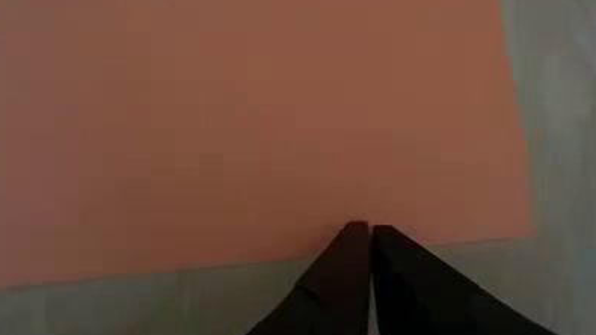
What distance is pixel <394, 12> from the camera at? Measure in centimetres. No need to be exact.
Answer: 12 centimetres
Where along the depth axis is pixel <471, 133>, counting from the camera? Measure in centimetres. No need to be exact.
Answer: 12 centimetres
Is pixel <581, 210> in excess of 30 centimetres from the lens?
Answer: no
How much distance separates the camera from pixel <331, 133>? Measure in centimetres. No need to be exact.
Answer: 12 centimetres
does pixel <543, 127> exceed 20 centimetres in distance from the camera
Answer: no
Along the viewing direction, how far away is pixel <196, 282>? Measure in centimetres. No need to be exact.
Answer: 11 centimetres
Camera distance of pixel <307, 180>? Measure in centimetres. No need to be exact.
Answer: 12 centimetres
